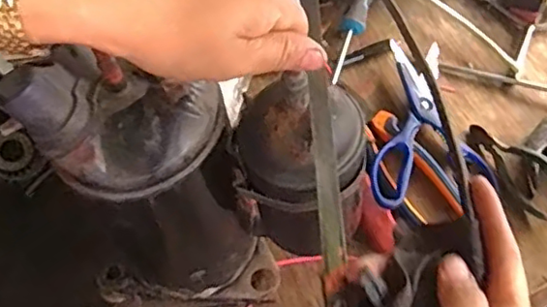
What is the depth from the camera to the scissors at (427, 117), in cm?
61.3
